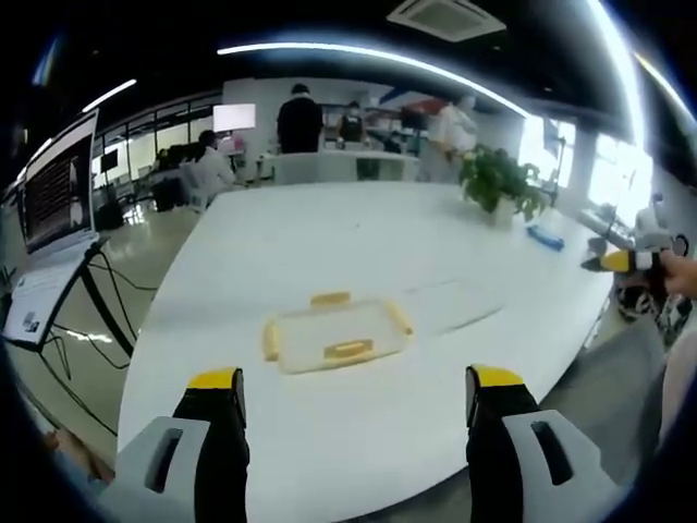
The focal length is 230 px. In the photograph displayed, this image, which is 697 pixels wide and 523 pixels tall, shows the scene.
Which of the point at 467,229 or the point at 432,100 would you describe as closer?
the point at 467,229

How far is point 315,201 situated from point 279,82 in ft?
15.420

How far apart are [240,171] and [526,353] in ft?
16.149

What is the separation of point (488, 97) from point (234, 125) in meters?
5.292

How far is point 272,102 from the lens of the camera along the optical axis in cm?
373.7

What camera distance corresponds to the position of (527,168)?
0.650m

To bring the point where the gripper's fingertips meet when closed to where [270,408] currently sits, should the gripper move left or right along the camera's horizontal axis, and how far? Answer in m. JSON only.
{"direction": "left", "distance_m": 0.090}

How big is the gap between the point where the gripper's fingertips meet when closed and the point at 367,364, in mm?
167

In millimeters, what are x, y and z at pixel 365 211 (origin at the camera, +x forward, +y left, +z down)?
(766, -34, -167)

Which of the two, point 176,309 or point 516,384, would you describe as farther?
point 176,309

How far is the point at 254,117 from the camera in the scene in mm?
2387

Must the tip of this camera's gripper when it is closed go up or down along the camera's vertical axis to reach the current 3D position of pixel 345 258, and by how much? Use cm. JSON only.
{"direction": "up", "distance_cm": 5.7}

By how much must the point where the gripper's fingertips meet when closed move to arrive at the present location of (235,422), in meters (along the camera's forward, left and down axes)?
(-0.061, 0.043, 0.011)

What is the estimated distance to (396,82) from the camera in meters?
3.903

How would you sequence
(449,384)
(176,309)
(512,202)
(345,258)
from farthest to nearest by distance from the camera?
(512,202)
(345,258)
(176,309)
(449,384)

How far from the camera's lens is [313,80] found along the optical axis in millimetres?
3754

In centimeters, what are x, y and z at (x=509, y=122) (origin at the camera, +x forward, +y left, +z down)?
(398.3, -379.4, -343.0)

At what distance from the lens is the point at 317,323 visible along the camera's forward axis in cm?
32.7

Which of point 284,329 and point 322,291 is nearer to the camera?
point 284,329

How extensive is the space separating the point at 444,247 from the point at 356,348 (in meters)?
0.404

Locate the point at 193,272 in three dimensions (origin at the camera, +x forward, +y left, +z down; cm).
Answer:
(40.6, 34.5, 2.4)

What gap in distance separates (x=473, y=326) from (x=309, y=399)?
0.881 feet

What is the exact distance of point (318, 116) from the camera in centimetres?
212.2

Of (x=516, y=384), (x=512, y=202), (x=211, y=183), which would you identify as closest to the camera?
(x=516, y=384)

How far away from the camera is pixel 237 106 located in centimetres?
213.7

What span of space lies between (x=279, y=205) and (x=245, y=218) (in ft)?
0.509

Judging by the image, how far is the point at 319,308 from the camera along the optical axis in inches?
13.94
